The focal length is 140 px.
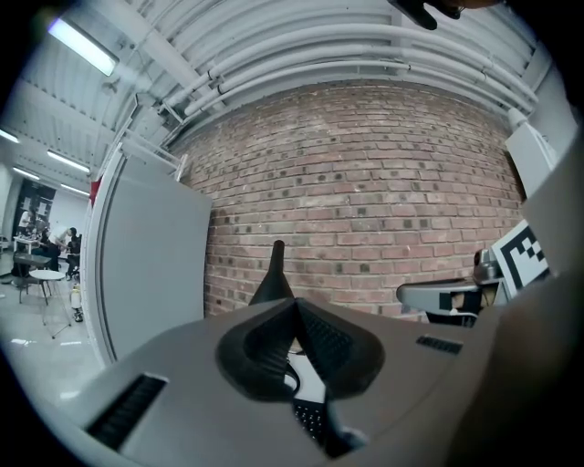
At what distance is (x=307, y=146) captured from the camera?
0.688 m

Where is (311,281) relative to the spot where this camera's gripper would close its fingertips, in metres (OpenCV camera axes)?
(0.068, 0.151, 0.455)

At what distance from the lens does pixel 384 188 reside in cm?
53.9

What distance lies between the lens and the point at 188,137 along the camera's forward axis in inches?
47.47

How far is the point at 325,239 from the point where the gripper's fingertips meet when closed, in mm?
488

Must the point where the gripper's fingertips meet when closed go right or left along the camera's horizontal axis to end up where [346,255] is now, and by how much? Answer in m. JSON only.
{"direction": "right", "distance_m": 0.209}

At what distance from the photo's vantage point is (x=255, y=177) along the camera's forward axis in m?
0.748

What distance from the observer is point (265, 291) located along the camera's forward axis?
1.108 ft

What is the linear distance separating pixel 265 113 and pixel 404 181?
1.056 m

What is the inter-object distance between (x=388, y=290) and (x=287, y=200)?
0.601 meters

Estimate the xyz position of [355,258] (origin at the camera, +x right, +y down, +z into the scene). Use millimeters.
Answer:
(252, 103, 530)

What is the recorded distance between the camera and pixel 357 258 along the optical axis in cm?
52.8

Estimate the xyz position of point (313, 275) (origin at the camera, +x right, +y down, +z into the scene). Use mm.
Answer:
(84, 177, 568)

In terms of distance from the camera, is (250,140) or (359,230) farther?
(250,140)

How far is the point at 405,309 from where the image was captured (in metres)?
0.427

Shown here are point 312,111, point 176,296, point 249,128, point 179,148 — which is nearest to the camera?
point 176,296

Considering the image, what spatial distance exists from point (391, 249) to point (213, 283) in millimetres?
911

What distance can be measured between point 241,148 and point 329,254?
2.964ft

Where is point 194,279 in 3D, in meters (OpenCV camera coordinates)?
(-0.502, 0.235, 0.594)

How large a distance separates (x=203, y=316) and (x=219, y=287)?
0.190 meters

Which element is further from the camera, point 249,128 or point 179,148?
point 179,148

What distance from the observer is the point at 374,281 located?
491mm

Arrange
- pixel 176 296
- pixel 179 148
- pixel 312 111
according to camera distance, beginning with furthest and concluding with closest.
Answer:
1. pixel 179 148
2. pixel 312 111
3. pixel 176 296

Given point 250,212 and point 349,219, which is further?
point 250,212

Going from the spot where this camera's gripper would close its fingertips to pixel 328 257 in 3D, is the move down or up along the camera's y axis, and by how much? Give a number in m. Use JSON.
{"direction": "down", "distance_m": 0.049}

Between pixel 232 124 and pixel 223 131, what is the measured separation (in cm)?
10.3

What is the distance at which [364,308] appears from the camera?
480mm
